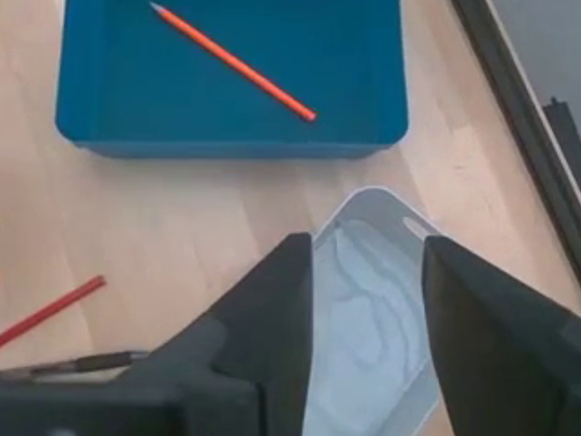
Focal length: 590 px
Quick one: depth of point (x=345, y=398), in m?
~0.462 metres

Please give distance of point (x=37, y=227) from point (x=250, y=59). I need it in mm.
~220 millimetres

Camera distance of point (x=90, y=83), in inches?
~18.9 inches

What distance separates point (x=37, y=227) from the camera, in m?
~0.467 metres

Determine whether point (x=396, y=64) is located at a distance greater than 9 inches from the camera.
Yes

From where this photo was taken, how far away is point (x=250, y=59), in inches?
~20.0 inches

